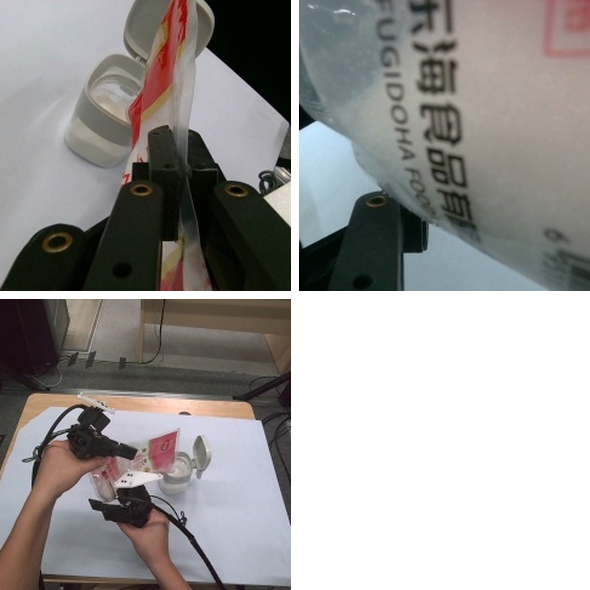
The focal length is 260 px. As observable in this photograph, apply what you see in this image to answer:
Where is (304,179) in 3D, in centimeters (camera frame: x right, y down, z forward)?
(-15.4, 3.7, 29.2)

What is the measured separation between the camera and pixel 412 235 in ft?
0.302

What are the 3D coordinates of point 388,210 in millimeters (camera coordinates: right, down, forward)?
(-18, 21, 84)

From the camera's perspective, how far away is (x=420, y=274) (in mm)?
186

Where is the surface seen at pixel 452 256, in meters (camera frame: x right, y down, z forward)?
(0.006, 0.079, 0.188)

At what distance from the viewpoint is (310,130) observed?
350 mm

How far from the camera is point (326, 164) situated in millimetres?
297

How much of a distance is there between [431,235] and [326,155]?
0.174m

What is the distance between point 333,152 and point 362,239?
0.259 m

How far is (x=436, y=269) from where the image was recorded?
18.5cm

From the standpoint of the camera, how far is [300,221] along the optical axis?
9.99 inches

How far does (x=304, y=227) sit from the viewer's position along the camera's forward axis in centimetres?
24.8

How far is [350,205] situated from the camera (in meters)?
0.247

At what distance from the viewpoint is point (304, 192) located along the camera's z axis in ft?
0.913

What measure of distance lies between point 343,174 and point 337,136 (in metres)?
0.066

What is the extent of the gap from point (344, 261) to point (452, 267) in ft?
0.447

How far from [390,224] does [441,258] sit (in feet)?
0.416
